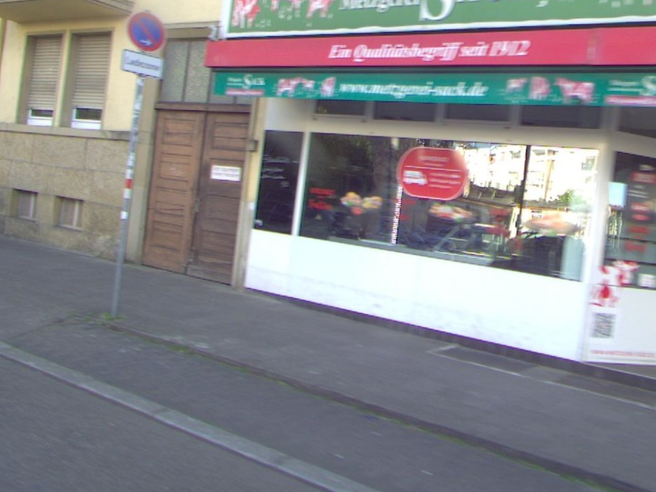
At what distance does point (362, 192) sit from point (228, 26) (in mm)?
2963

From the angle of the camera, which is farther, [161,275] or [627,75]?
[161,275]

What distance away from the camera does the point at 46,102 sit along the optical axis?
13820 millimetres

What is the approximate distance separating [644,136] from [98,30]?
9.38m

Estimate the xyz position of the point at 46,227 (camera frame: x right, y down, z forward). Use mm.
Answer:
(-4917, -335, 13285)

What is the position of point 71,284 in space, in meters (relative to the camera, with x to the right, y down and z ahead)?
(-3.29, 0.47, 9.70)

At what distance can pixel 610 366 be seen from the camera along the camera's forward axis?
675cm

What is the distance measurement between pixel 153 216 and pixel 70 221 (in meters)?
2.13

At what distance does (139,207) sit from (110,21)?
3.19 meters

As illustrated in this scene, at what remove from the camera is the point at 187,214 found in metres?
11.2

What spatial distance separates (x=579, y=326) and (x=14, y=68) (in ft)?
39.4

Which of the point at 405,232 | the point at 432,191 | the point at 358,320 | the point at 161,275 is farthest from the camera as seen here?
the point at 405,232

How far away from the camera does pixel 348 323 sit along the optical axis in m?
8.56

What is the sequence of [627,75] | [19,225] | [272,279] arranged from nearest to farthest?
[627,75]
[272,279]
[19,225]

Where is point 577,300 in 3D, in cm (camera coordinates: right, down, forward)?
(261, 56, 686)

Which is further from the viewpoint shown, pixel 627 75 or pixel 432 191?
pixel 432 191

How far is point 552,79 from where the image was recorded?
19.7 feet

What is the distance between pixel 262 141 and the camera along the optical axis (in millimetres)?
9923

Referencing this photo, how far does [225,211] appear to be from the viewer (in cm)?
1061

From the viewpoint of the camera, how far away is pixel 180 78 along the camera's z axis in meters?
11.4

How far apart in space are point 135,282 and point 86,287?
2.60 feet

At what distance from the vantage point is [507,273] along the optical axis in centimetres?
740

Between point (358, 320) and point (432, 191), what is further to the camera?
point (358, 320)
